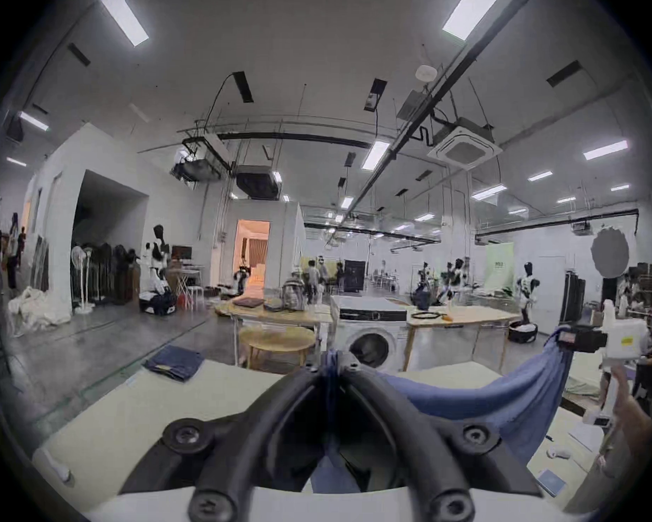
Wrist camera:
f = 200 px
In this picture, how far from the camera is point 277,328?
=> The camera is 202.8 cm from point 277,328.
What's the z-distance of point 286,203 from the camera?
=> The camera is 644.6 cm from point 286,203.
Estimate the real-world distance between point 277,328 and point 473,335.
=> My estimate is 380.6 cm.
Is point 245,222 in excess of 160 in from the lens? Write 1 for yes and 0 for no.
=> 1
